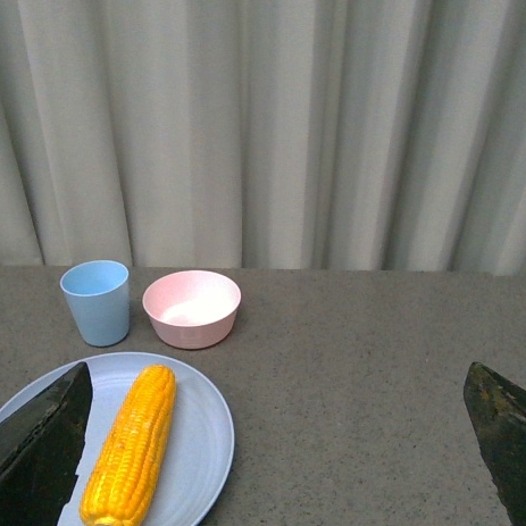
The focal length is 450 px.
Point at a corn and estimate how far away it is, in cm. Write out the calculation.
Location: (122, 483)
Edges: (106, 439), (162, 462)
Size in the image = √((162 − 106)² + (462 − 439)²) = 61 px
Actual size ≈ 4.9 cm
Distance from the camera = focal length × actual size / size in the image = 450 × 4.9 / 61 = 36.1 cm
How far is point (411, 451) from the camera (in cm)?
41.0
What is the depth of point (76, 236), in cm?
68.1
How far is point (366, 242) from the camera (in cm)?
68.8
